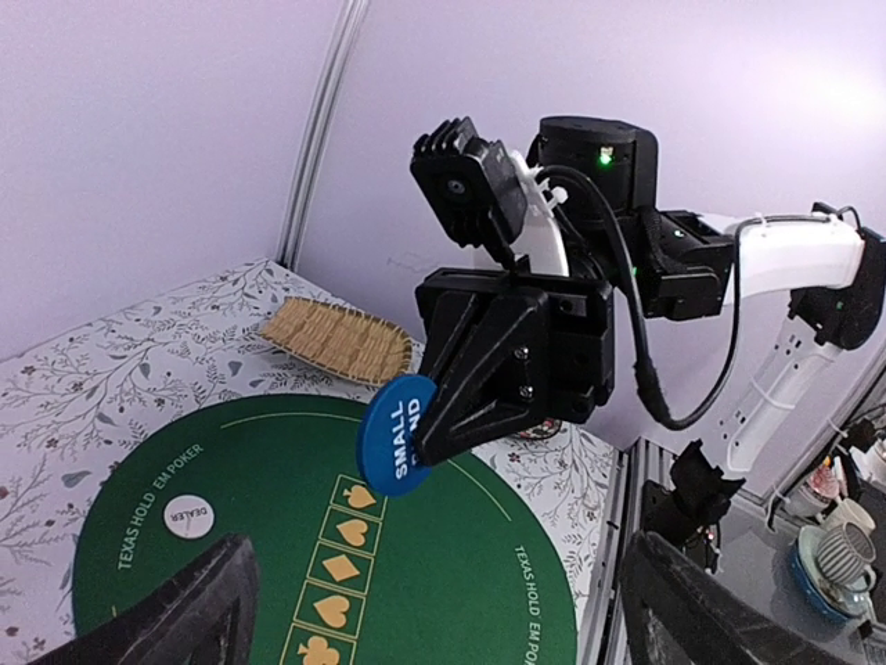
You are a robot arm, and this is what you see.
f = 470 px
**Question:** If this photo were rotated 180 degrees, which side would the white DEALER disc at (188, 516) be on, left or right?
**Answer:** Right.

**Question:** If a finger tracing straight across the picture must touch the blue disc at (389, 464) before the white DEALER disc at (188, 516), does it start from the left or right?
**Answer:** Right.

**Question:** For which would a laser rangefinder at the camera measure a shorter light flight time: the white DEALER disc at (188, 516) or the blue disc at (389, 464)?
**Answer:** The blue disc.

